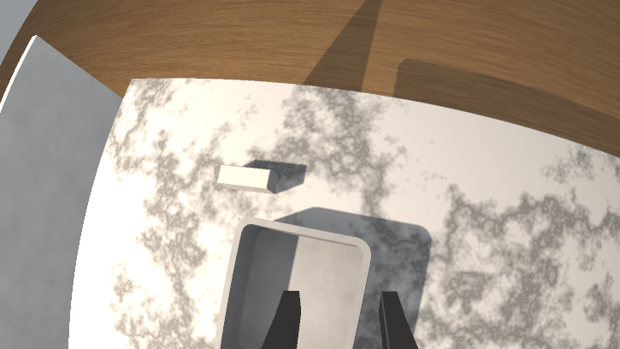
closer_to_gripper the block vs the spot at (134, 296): block
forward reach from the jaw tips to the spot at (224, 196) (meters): 0.241
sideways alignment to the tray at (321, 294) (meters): 0.021 left
